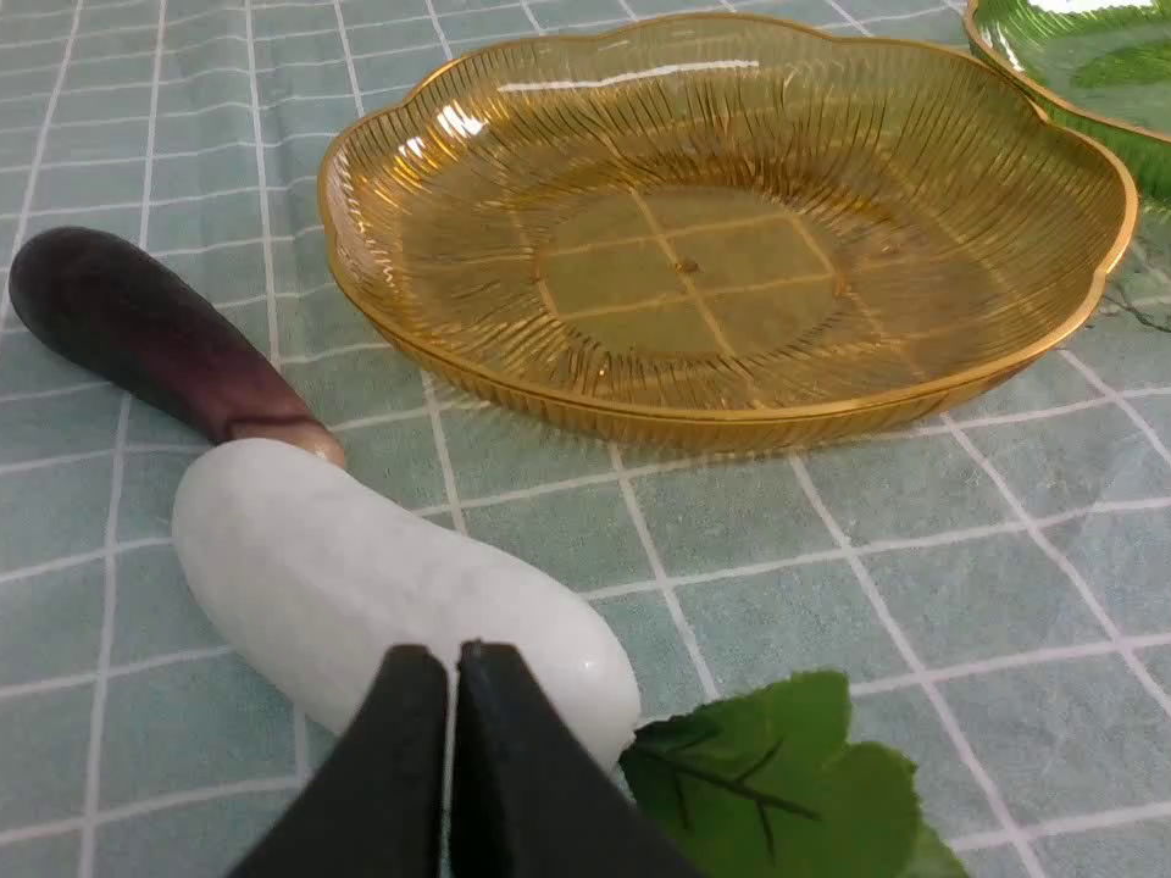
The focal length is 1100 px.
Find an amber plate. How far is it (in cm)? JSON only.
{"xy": [722, 233], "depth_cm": 39.8}
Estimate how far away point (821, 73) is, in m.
0.42
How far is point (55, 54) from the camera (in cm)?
57.3
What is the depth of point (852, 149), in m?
0.42
